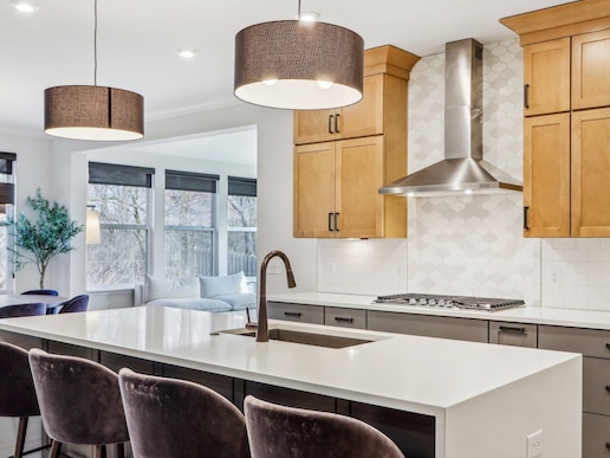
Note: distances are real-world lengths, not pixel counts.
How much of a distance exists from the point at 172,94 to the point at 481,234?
3.20 m

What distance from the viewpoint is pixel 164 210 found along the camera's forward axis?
30.7 ft

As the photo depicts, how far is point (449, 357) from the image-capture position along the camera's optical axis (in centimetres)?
222

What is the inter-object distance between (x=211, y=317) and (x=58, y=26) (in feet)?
7.21

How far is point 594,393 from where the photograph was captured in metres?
3.38

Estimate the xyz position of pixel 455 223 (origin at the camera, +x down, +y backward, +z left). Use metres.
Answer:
(-0.04, -4.64, -1.08)

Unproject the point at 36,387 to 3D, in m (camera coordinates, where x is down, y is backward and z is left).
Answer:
(0.62, -2.58, 1.05)

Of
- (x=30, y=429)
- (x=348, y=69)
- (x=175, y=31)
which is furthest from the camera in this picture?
(x=175, y=31)

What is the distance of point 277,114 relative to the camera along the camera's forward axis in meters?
5.76

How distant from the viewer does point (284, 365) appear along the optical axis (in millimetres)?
2110

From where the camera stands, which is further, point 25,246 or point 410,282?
point 25,246

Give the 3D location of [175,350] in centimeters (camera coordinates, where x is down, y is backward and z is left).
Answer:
(45, -240, 47)

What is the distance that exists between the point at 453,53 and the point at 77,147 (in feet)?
17.3

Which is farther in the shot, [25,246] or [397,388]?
[25,246]

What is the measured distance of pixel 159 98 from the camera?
6.30m

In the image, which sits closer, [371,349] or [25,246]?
[371,349]

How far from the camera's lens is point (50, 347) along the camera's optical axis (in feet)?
11.5

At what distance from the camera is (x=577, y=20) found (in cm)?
371

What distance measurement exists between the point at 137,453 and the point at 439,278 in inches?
121

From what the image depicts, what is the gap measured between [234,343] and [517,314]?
6.23 feet

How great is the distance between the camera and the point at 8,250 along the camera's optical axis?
801cm

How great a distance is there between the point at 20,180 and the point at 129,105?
5.65m

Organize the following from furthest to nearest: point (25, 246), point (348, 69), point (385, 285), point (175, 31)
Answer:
point (25, 246) → point (385, 285) → point (175, 31) → point (348, 69)
